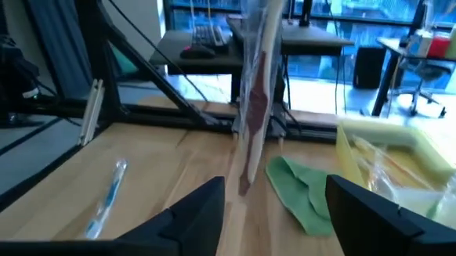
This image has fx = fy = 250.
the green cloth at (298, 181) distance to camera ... 47.0 centimeters.
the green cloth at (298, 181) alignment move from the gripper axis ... Right: 6.9 centimeters; down: 18.0 centimeters.
